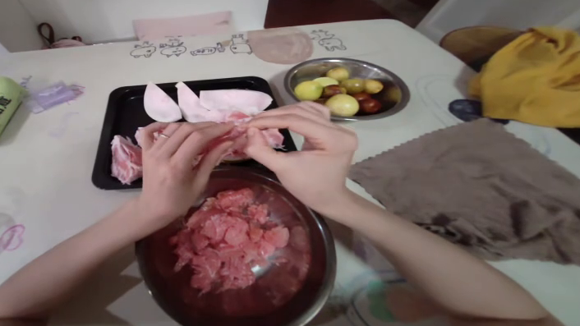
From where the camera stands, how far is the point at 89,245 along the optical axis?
0.824 feet

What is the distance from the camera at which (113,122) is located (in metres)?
0.392

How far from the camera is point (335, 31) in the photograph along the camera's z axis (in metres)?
0.692

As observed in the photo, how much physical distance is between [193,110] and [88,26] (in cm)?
95.5

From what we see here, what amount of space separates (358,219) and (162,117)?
1.155 feet

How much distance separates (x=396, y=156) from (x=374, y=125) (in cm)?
7.9

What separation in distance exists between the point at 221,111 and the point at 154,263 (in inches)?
11.61

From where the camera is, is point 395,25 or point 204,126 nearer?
point 204,126

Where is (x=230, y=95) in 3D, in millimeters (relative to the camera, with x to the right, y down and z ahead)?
(-101, -163, 464)

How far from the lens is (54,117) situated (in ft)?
1.306

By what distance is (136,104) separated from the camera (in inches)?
17.03

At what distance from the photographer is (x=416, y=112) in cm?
57.9

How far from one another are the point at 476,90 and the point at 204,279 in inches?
25.44

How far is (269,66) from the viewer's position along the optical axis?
0.578 m

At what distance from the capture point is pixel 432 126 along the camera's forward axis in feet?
1.873

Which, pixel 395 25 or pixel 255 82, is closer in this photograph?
pixel 255 82

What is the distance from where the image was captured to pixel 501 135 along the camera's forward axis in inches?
23.11

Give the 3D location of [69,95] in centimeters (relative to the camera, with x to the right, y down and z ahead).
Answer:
(-45.4, -17.9, 41.3)

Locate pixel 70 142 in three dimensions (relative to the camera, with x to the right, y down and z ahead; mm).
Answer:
(-393, -36, 381)

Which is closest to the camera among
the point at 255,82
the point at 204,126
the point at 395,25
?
the point at 204,126

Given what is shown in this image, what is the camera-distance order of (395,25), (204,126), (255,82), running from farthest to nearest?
1. (395,25)
2. (255,82)
3. (204,126)

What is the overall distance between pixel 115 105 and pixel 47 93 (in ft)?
0.593
